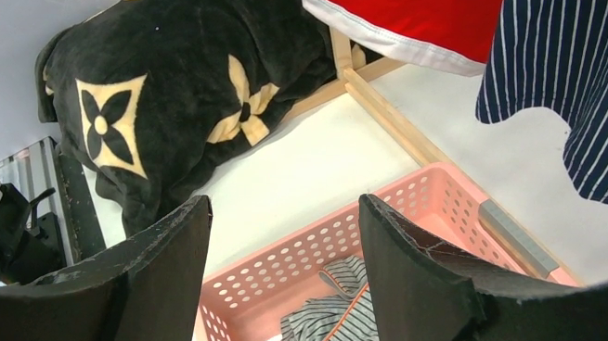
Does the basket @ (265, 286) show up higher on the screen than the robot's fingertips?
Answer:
No.
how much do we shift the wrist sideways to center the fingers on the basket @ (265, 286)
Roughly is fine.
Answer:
21 mm left.
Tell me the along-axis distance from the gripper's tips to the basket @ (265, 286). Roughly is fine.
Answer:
~80 mm.
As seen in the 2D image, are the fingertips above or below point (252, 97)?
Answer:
Below.
